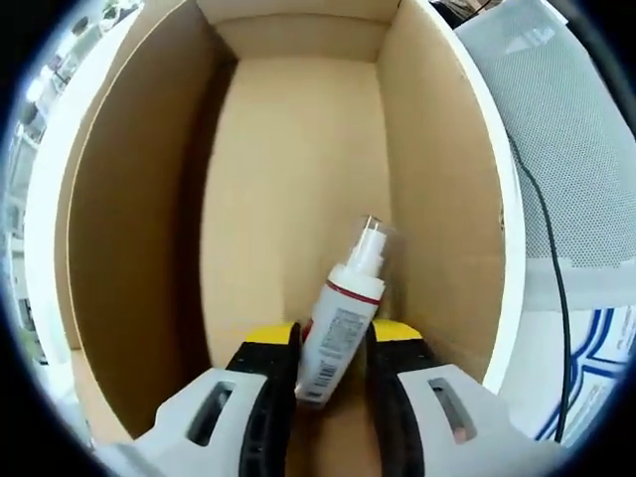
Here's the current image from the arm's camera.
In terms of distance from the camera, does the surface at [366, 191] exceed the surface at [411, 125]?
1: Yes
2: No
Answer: 1
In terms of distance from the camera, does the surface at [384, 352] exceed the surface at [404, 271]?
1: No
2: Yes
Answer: 1
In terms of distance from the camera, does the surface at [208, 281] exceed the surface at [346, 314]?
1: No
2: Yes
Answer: 2
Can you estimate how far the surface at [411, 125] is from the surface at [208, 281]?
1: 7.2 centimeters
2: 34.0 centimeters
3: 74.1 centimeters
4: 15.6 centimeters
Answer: 4
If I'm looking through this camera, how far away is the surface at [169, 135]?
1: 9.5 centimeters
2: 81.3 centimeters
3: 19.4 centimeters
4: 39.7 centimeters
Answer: 1
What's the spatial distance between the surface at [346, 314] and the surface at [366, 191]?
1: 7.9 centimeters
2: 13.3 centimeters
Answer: 1
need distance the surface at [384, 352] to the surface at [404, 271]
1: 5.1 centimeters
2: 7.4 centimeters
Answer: 1
